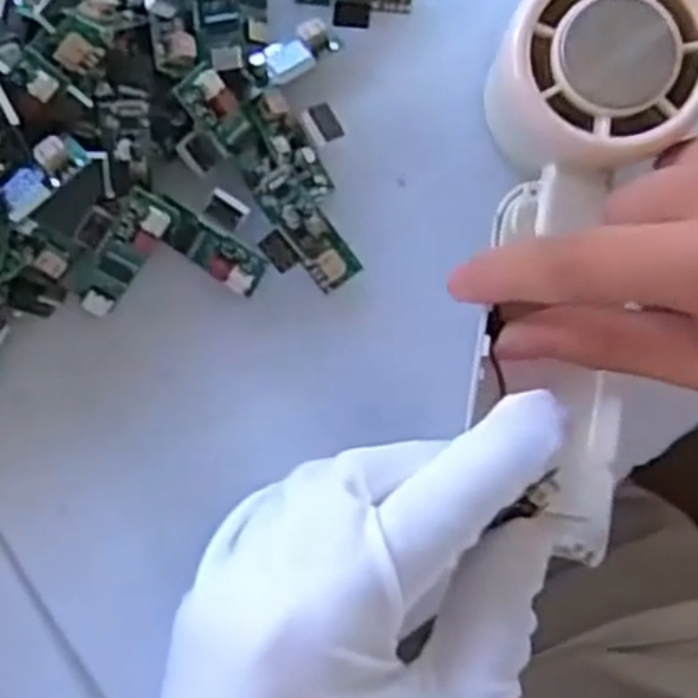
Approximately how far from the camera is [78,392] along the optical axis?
27.2cm

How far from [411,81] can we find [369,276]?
0.217 feet

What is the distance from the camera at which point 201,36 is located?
10.67 inches

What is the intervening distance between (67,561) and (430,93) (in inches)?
7.12

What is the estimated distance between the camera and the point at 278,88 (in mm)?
278

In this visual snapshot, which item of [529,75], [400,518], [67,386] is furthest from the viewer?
[67,386]

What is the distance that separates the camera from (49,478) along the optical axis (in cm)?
26.9

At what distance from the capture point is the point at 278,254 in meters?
0.268

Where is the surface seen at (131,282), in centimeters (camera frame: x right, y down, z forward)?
(-6.4, -2.0, 27.1)

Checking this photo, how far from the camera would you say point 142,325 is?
274 millimetres

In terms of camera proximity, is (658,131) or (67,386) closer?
(658,131)

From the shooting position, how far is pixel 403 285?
0.284 meters

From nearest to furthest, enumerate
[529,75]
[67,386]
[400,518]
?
[400,518] → [529,75] → [67,386]

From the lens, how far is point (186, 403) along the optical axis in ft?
0.913

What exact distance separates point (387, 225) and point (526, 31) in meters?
0.072

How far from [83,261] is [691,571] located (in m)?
0.374

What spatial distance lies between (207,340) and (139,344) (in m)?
0.020

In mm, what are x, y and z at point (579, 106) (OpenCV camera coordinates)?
(61, -64, 246)

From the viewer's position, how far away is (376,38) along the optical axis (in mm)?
292

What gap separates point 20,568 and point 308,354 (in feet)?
0.339

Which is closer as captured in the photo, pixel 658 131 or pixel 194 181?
pixel 658 131

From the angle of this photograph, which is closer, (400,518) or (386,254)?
(400,518)

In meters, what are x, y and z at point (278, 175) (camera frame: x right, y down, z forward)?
(-0.021, -0.052, 0.273)
